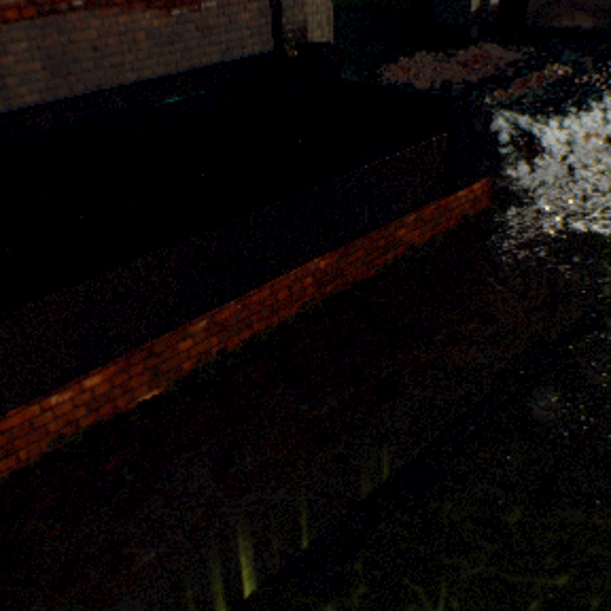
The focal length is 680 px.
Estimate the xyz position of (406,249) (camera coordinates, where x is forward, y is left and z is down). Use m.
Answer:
(7.36, -1.06, -0.62)

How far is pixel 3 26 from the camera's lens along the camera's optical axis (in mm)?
5727

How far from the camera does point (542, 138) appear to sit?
30.3 ft

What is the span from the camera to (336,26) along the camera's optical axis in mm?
13050

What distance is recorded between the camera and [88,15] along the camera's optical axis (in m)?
6.25

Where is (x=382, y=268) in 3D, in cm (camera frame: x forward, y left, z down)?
(712, -78, -40)

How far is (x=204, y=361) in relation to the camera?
5.70m

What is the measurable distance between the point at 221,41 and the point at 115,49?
53.3 inches

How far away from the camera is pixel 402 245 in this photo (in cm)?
728

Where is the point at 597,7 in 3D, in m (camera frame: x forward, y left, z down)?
(12.45, -5.25, -5.44)

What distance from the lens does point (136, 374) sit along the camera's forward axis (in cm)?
521

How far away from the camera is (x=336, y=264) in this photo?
21.5 feet

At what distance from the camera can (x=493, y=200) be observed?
27.5 feet
